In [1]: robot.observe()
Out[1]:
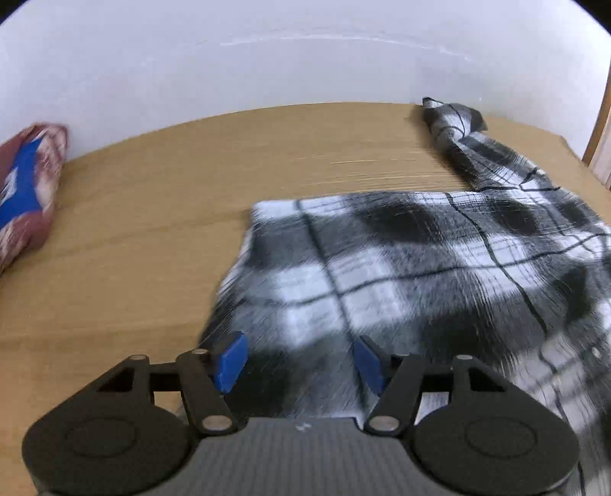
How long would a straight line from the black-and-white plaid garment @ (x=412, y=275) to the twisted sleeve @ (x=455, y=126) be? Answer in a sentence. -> Measured in 3D, the distance from the black-and-white plaid garment @ (x=412, y=275) to the twisted sleeve @ (x=455, y=126) is 0.324 metres.
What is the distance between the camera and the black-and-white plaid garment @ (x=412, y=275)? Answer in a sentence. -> Seen from the camera, the black-and-white plaid garment @ (x=412, y=275) lies at a depth of 0.236 metres.
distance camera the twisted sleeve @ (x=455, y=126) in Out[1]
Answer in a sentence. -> From the lens, the twisted sleeve @ (x=455, y=126) in Out[1] is about 0.390 metres away.
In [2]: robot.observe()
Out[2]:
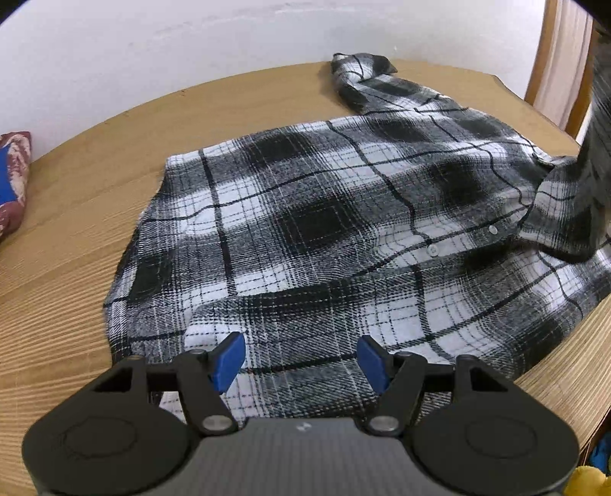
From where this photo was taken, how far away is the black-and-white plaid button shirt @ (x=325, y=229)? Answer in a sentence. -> Relative to the camera, the black-and-white plaid button shirt @ (x=325, y=229) sits at a depth of 0.257 metres.
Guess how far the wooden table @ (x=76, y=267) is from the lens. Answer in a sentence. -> The scene depth at the wooden table @ (x=76, y=267) is 0.247 metres.
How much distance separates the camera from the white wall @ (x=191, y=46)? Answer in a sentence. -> In this image, the depth of the white wall @ (x=191, y=46) is roughly 0.434 metres.
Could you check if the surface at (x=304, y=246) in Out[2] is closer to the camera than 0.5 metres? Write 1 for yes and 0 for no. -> 1
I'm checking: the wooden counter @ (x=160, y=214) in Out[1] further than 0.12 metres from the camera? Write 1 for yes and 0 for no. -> 1
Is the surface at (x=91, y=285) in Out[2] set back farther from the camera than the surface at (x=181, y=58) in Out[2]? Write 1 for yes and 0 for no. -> 0
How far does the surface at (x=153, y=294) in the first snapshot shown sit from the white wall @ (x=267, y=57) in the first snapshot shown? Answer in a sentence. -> The distance of the white wall @ (x=267, y=57) in the first snapshot shown from the surface at (x=153, y=294) in the first snapshot shown is about 0.427 metres.
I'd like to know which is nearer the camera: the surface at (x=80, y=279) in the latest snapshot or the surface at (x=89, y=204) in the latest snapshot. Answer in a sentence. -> The nearer to the camera, of the surface at (x=80, y=279) in the latest snapshot and the surface at (x=89, y=204) in the latest snapshot, is the surface at (x=80, y=279) in the latest snapshot.
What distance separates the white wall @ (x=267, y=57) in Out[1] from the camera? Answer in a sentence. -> The white wall @ (x=267, y=57) in Out[1] has a depth from the camera of 0.397 metres.
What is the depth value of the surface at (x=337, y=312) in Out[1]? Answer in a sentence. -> The surface at (x=337, y=312) in Out[1] appears at a camera distance of 0.218 metres.
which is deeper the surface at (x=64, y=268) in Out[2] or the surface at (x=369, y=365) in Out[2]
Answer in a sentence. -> Of the surface at (x=64, y=268) in Out[2] and the surface at (x=369, y=365) in Out[2], the camera is farther from the surface at (x=64, y=268) in Out[2].
